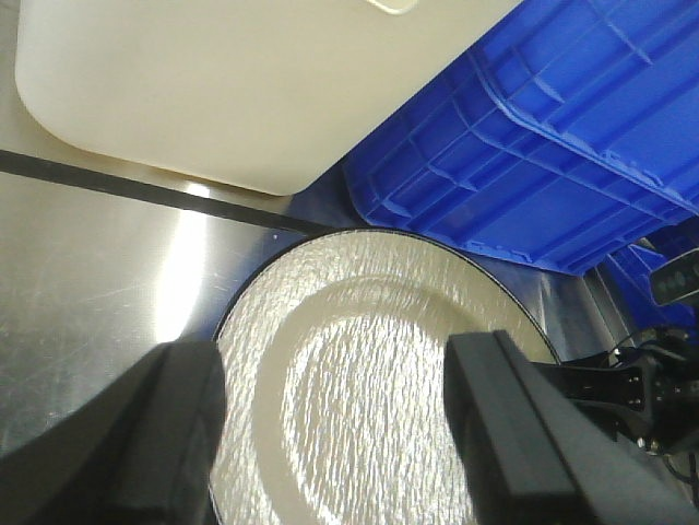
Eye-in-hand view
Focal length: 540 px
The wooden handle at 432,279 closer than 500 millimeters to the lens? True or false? No wooden handle in view
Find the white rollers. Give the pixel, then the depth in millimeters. Not in the image
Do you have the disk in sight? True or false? True
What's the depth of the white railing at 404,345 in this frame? Not in frame
